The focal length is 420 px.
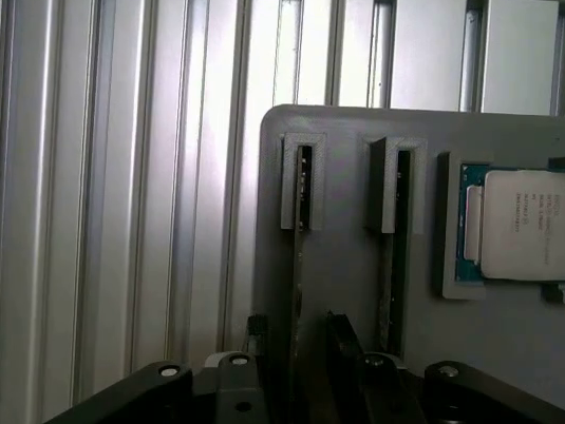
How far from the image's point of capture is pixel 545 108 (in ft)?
0.591

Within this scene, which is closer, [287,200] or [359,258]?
[287,200]

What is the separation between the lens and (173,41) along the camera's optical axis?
0.175 m

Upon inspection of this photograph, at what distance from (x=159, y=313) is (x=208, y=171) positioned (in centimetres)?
6.5

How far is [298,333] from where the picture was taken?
17.3 cm

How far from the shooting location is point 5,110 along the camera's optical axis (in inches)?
6.83

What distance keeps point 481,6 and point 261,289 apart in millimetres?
155

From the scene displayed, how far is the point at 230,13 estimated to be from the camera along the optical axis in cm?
17.5

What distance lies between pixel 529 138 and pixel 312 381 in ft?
0.442

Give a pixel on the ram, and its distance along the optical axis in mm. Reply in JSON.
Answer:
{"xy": [299, 263], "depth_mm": 161}

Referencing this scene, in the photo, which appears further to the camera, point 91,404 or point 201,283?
point 201,283

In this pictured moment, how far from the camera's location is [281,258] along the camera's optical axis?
0.174 m

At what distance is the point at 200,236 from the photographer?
178 mm

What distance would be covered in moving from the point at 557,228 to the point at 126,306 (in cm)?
17.6

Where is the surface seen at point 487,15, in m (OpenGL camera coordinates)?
(0.088, 0.085, -0.180)

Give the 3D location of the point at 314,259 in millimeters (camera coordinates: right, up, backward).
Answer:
(13, -20, -172)

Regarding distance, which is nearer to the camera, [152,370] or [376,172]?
[152,370]

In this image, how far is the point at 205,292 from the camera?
0.585 ft
